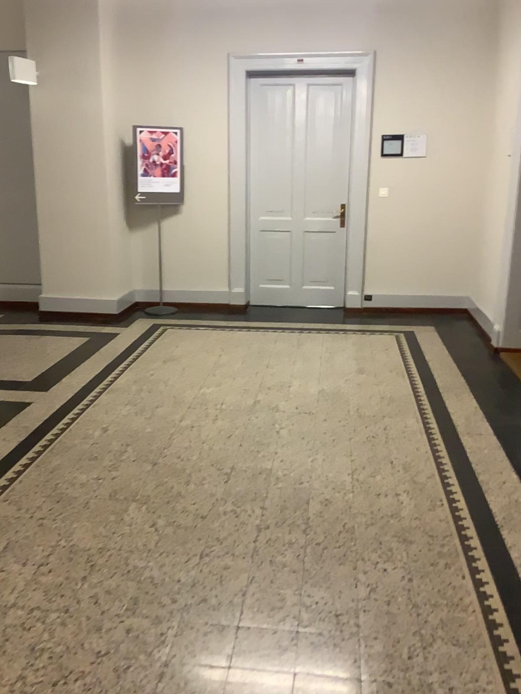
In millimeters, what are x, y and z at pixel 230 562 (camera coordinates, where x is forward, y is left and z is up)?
(2728, 115, -833)

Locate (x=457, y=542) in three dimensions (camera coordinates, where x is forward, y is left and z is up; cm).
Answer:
(288, -80, -79)

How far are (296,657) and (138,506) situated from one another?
1.16 metres

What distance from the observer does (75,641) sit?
2281mm

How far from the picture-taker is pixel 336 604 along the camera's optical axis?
8.12 ft

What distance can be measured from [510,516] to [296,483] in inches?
38.0

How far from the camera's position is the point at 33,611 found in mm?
2421

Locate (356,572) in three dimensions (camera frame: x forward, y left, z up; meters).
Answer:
(2.67, -0.36, -0.85)

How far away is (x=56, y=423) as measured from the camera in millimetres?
4058

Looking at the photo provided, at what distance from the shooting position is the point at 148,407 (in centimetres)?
433

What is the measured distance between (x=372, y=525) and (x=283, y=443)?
3.06 ft

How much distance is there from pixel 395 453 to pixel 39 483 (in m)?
1.81

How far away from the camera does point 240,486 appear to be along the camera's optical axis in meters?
3.34

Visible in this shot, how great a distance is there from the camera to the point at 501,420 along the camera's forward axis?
4.16 m

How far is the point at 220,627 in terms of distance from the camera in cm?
235

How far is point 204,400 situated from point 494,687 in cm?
265

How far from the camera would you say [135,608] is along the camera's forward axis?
2448 mm
